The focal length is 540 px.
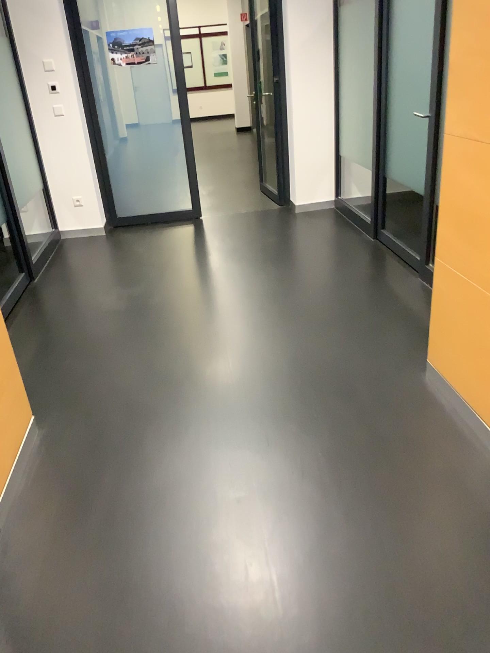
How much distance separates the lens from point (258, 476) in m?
2.01

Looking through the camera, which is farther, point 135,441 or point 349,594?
point 135,441

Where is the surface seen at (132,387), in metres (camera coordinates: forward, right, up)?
(2.66, -0.55, -0.34)

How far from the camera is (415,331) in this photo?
291 centimetres

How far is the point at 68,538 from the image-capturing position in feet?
5.95

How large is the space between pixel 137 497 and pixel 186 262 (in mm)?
2562

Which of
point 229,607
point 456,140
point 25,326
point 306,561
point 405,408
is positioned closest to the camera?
point 229,607

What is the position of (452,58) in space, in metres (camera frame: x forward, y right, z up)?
(1.91, 0.73, 0.92)

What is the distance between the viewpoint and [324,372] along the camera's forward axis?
8.63ft

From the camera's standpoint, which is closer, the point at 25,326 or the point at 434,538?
the point at 434,538

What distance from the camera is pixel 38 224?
499cm

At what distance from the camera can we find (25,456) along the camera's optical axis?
85.6 inches

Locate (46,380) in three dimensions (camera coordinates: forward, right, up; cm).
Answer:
(281, -103, -32)

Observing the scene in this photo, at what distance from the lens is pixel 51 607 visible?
5.20ft

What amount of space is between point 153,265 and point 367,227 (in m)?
1.78

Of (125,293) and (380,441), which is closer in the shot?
(380,441)

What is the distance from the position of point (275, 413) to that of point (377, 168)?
101 inches

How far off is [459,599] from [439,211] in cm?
140

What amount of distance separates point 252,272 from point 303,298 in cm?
62

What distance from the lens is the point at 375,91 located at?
3967mm

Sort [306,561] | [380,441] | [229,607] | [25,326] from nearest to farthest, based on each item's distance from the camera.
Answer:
[229,607] < [306,561] < [380,441] < [25,326]

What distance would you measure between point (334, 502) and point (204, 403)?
83cm

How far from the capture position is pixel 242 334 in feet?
10.1
